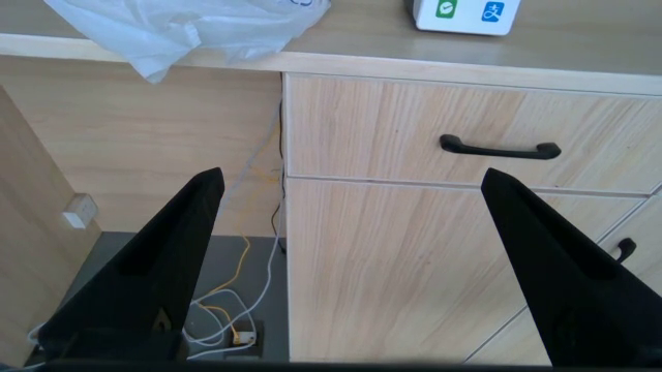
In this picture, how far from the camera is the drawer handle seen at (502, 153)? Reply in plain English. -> The camera is separated from the drawer handle seen at (502, 153) by 0.347 m.
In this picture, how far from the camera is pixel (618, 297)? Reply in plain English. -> The camera is separated from pixel (618, 297) by 0.076 m.
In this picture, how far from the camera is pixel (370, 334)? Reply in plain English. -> The camera is separated from pixel (370, 334) by 0.739 m.
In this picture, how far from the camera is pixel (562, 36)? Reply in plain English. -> The camera is separated from pixel (562, 36) by 0.358 m.
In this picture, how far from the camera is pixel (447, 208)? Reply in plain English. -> The camera is separated from pixel (447, 208) by 0.433 m.
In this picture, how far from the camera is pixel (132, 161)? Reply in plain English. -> The camera is separated from pixel (132, 161) by 1.003 m.
